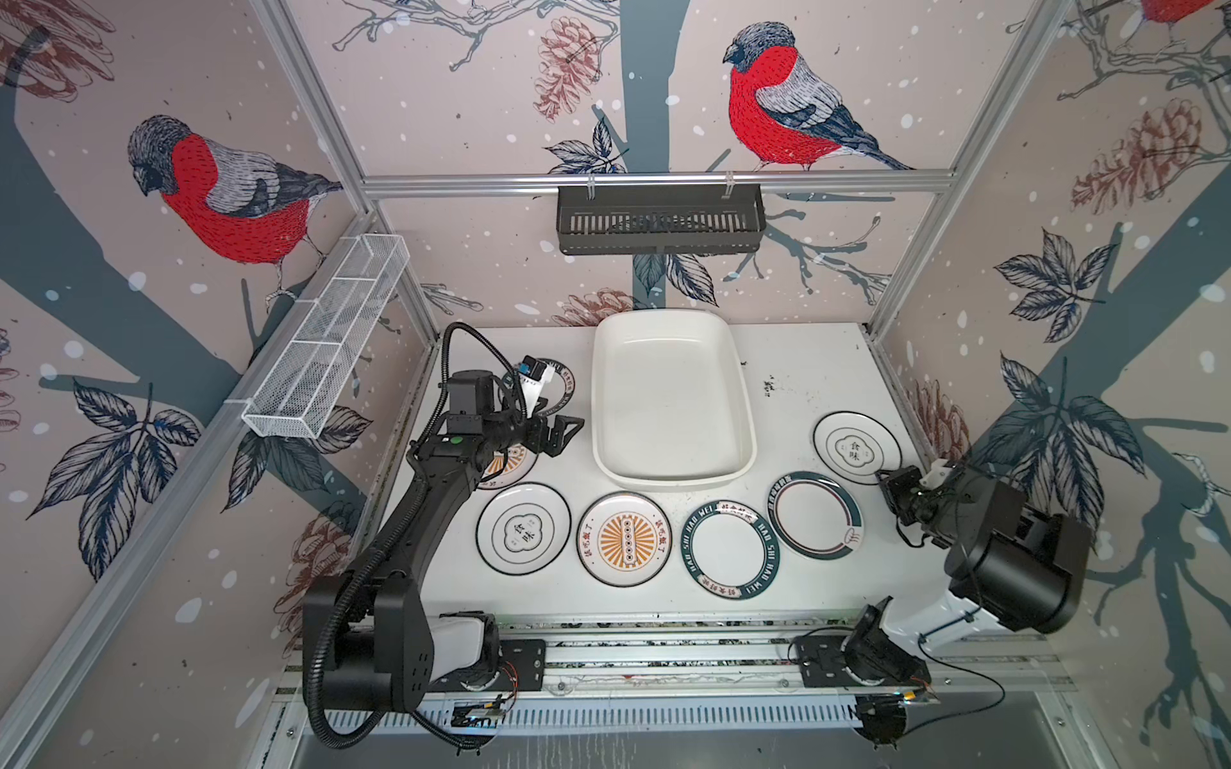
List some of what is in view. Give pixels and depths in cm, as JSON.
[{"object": "green rim hao wei plate", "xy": [730, 548], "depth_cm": 86.4}, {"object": "white plastic bin", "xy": [672, 411], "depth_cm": 105.8}]
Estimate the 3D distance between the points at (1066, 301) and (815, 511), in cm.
52.4
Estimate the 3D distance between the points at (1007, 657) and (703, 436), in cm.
61.6
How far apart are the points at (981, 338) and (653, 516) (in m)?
0.708
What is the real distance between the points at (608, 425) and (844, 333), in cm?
67.7
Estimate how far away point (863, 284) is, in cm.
117.7
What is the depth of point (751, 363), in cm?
116.4
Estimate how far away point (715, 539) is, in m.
0.875
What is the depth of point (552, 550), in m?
0.861
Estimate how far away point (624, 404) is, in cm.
106.9
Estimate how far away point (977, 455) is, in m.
0.912
